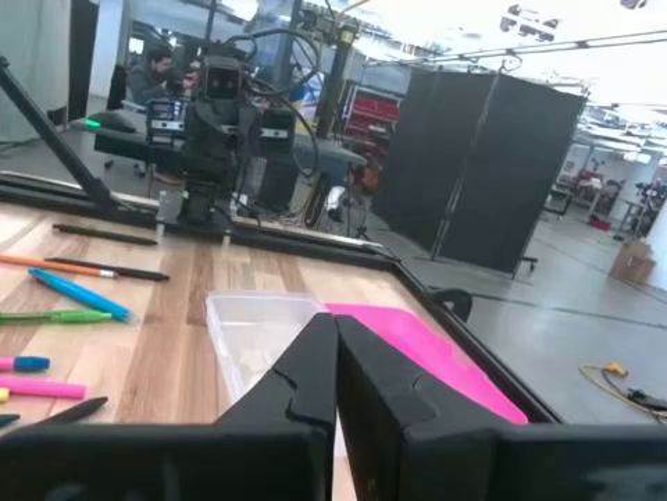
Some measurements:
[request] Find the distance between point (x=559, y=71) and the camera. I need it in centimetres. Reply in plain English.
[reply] The range from the camera to point (x=559, y=71) is 466.3 cm.
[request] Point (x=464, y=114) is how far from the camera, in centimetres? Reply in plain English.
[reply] The camera is separated from point (x=464, y=114) by 398.5 cm.
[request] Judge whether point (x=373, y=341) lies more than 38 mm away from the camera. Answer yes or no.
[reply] yes
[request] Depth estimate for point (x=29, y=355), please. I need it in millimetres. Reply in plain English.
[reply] The distance between the lens and point (x=29, y=355) is 350 mm.
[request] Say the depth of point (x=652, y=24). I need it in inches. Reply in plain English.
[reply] From where the picture was taken, point (x=652, y=24) is about 176.4 in away.
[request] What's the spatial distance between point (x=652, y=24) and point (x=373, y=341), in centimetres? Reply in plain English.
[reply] The estimated distance from point (x=373, y=341) to point (x=652, y=24) is 569.3 cm.
